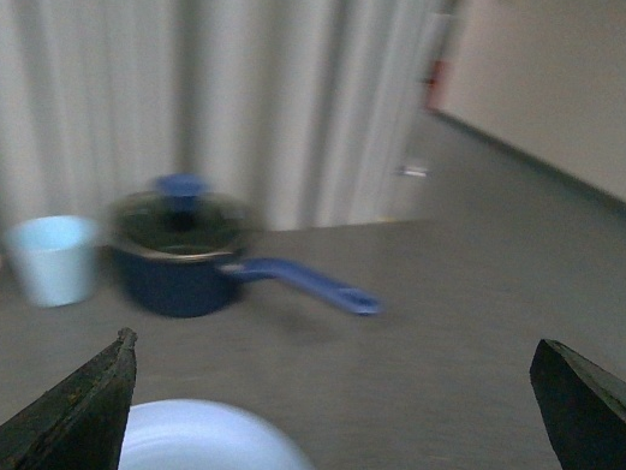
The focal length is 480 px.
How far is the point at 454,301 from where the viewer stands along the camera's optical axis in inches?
26.03

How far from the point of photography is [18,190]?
1.836 feet

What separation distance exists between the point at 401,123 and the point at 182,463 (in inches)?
21.53

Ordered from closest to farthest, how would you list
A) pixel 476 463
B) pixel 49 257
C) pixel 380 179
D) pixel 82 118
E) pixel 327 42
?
pixel 476 463
pixel 49 257
pixel 82 118
pixel 327 42
pixel 380 179

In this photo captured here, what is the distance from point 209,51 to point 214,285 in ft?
0.96

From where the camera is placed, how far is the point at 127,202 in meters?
0.62

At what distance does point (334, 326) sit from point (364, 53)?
35.5cm

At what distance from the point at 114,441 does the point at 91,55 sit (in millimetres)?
532

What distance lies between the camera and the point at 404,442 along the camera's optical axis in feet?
1.44

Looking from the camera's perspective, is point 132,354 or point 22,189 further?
point 22,189

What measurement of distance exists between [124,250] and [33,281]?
0.355 ft

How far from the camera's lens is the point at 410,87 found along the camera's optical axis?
0.69 m

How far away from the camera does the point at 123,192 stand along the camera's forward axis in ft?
2.02

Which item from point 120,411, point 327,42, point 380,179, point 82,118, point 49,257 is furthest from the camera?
point 380,179

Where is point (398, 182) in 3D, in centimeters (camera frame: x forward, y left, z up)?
(79.0, -13.8, 8.6)

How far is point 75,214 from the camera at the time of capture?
60.1 centimetres

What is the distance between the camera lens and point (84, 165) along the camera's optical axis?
0.57 metres

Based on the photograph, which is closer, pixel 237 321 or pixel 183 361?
pixel 183 361

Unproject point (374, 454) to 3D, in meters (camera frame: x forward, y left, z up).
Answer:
(0.420, -0.054, -0.195)

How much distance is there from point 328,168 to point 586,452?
0.66m

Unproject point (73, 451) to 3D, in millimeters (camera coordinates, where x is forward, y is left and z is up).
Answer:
(73, 38, -34)

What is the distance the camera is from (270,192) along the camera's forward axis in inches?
28.76
